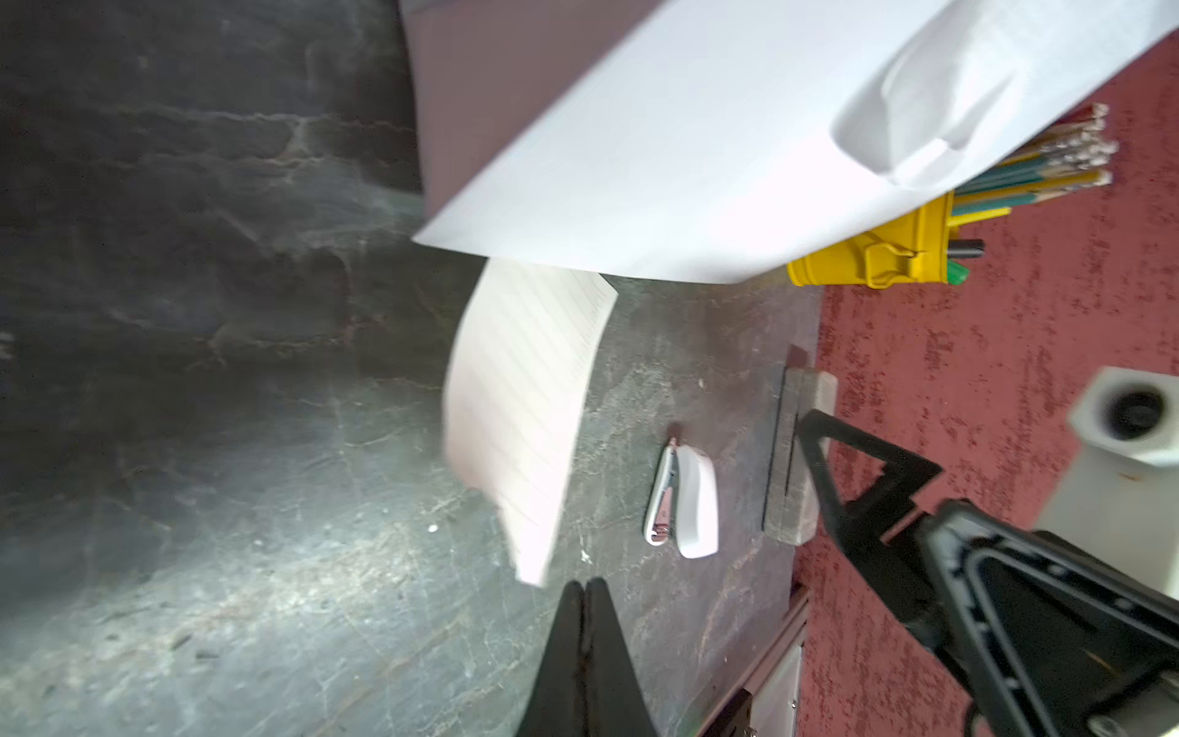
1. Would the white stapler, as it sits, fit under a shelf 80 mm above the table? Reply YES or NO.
YES
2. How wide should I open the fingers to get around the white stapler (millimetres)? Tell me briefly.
39 mm, roughly.
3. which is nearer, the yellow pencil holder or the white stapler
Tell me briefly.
The white stapler.
